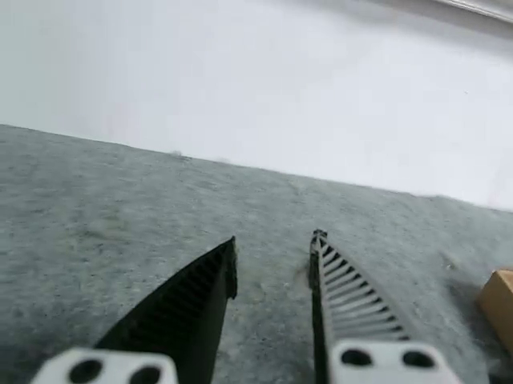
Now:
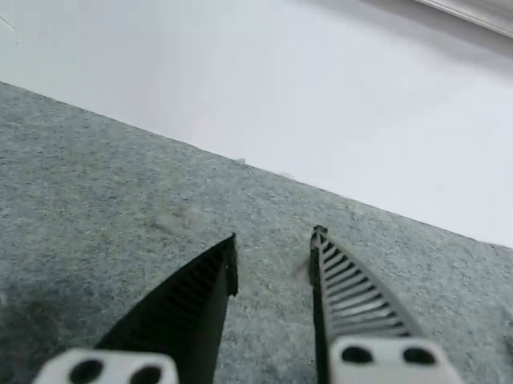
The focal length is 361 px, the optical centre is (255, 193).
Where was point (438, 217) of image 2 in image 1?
[377, 179]
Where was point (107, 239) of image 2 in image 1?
[34, 256]
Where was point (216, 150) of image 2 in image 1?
[150, 145]
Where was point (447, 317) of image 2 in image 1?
[393, 271]
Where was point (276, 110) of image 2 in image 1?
[203, 97]
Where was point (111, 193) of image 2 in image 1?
[36, 207]
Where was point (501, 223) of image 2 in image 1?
[435, 176]
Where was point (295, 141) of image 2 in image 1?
[228, 125]
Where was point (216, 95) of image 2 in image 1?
[138, 89]
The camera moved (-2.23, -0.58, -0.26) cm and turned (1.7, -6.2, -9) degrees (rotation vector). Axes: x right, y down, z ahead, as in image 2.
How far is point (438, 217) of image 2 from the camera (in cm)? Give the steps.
Match in image 1: (377, 179)
Lens distortion: small
With the camera's turn undone = (377, 179) rotated by (-1.7, 6.2, 9) degrees = (422, 213)
Shift in x = 422 − 438 = -16 px
Pixels from centre = 422 − 255 = 167 px
Depth = (focal length × move right − pixels from centre × move ahead) ÷ shift = (361 × (-2.23) − 167 × (-0.26)) ÷ (-16) = (-805.03 − (-43.42)) ÷ (-16) = -761.61 ÷ (-16) = 47.6 cm
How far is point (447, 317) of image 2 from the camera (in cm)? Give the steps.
Match in image 1: (393, 271)
Lens distortion: small
With the camera's turn undone = (393, 271) rotated by (-1.7, 6.2, 9) degrees = (425, 311)
Shift in x = 425 − 447 = -22 px
Pixels from centre = 425 − 255 = 170 px
Depth = (focal length × move right − pixels from centre × move ahead) ÷ shift = (361 × (-2.23) − 170 × (-0.26)) ÷ (-22) = (-805.03 − (-44.2)) ÷ (-22) = -760.83 ÷ (-22) = 34.6 cm
